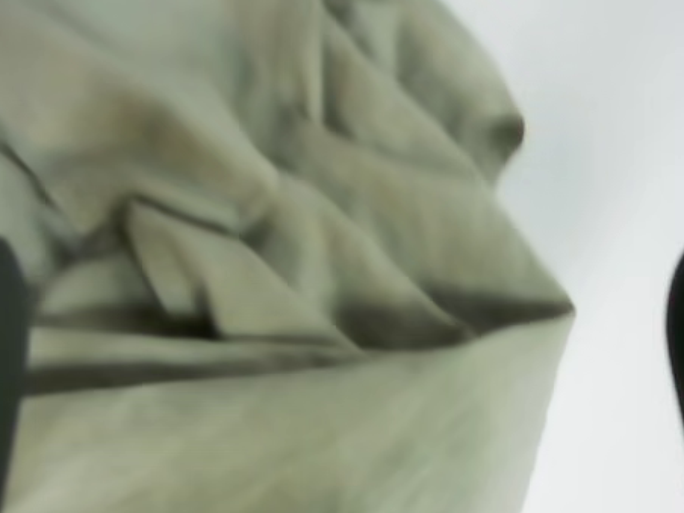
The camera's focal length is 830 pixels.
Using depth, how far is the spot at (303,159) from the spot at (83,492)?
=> approx 15.9 cm
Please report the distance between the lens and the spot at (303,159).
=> Close to 34.0 cm.
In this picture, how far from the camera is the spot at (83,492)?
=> Roughly 24.0 cm from the viewpoint.
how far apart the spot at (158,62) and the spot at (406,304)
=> Looks like 14.1 cm.
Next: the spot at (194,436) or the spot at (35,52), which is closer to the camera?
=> The spot at (194,436), I think.
